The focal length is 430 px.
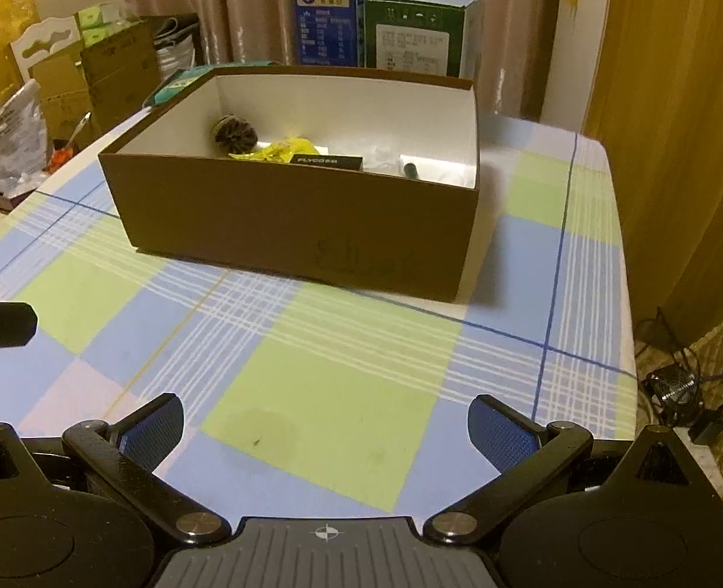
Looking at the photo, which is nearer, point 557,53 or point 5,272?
point 5,272

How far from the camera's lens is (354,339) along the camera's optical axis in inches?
13.47

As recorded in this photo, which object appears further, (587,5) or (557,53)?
(557,53)

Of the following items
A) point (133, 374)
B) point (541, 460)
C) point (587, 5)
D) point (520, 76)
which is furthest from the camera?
point (520, 76)

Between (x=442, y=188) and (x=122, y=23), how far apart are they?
147.1 centimetres

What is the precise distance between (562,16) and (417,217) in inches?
42.21

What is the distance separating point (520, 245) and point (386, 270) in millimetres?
158

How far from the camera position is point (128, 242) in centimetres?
42.3

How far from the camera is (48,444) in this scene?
73 mm

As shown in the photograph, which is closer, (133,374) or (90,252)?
(133,374)

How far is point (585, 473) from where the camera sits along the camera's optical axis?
0.264ft

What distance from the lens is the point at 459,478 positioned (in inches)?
10.34

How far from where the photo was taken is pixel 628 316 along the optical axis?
1.168 feet

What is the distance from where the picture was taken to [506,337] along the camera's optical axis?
0.34 metres

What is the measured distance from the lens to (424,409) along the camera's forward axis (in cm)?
29.9

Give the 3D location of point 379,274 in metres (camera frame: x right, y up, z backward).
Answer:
(0.015, 0.016, -0.359)

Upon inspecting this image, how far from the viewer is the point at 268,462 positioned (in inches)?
10.57

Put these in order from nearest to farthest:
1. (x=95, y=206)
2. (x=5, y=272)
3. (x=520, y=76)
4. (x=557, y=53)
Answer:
(x=5, y=272) → (x=95, y=206) → (x=557, y=53) → (x=520, y=76)

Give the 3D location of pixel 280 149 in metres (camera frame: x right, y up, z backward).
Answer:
(-0.096, 0.174, -0.498)

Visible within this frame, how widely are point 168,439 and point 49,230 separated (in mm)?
489

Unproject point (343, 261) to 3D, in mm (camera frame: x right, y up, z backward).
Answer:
(-14, 27, -357)

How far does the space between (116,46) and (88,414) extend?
1276mm

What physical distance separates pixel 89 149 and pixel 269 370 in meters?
0.54
